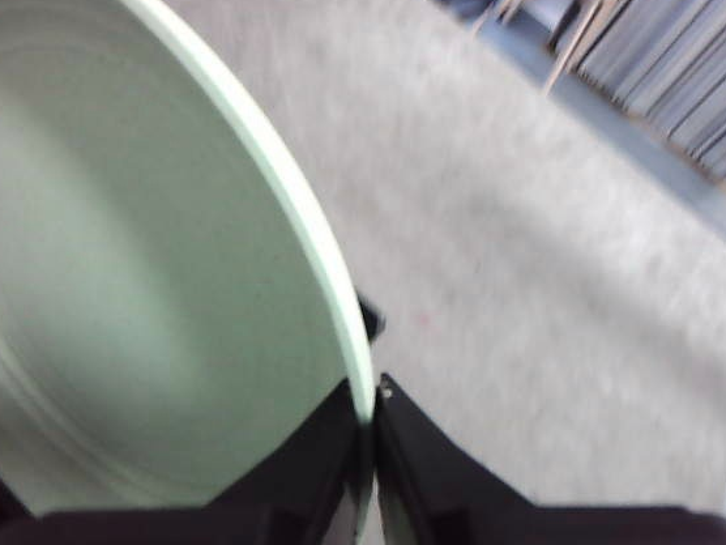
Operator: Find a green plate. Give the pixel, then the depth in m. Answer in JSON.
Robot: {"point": [111, 260], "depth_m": 0.160}
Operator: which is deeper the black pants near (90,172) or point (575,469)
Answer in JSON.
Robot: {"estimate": null}
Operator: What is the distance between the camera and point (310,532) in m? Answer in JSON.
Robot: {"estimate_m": 0.076}
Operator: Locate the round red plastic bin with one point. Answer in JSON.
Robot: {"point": null}
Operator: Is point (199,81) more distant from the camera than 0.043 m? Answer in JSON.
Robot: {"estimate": true}
